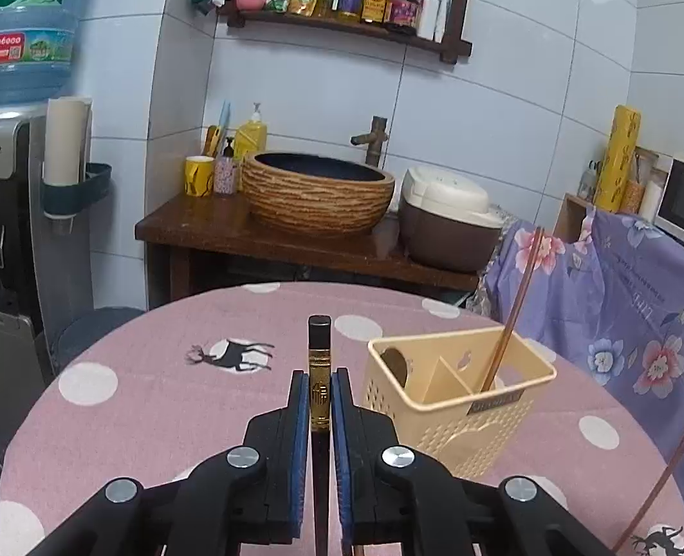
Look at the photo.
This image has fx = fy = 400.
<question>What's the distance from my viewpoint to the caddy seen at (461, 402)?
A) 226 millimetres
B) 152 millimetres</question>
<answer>A)</answer>
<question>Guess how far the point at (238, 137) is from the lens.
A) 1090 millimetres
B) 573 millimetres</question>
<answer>A)</answer>
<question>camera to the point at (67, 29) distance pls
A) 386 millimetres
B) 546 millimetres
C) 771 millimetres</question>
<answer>B)</answer>
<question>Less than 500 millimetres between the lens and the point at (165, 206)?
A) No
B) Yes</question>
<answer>A)</answer>
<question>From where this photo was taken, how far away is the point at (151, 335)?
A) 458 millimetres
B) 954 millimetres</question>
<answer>A)</answer>
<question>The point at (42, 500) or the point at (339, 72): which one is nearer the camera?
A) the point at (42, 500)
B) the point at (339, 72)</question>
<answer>A)</answer>
